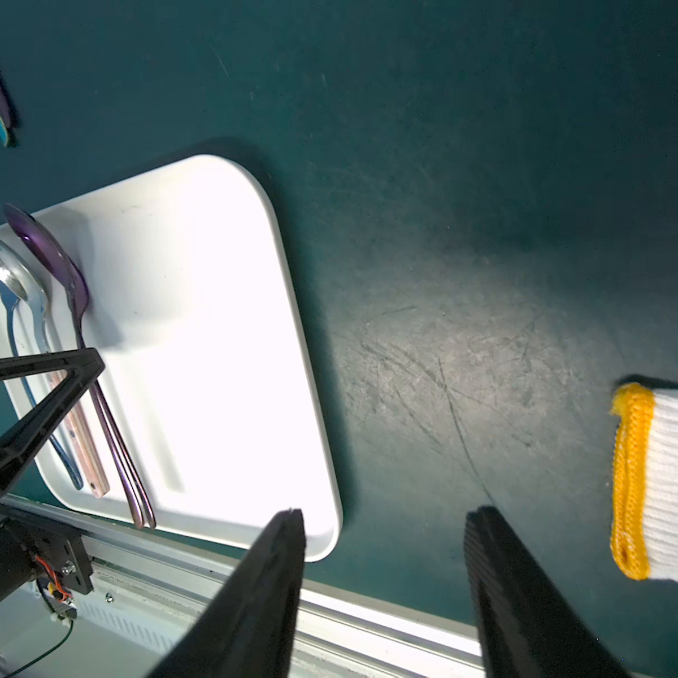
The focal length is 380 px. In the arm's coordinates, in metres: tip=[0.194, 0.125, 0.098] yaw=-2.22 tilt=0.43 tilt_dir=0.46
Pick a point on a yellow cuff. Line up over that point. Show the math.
Yellow cuff: pixel (631, 403)
Going straight down, the gripper lands at: (463, 394)
Offset right in the image ≈ 0.064 m
Offset up in the image ≈ 0.011 m, after correcting for the viewing angle (in raw pixels, the point is below the landing spot)
Image right, in the arm's axes = (cos(yaw), sin(yaw)) = (cos(-2.22), sin(-2.22)) = (-0.605, -0.797)
Image up, in the arm's axes = (-sin(yaw), cos(yaw)) = (0.797, -0.605)
Move = offset right * image right + offset up * image up = 0.064 * (-0.605, -0.797) + 0.011 * (0.797, -0.605) = (-0.030, -0.058) m
Goal = tip + move = (0.194, 0.125) + (-0.030, -0.058) = (0.164, 0.067) m
Length of the move = sqrt((-0.030)^2 + (-0.058)^2) = 0.065 m
Lined up already (within 0.02 m)? 0.065 >= 0.02, so no
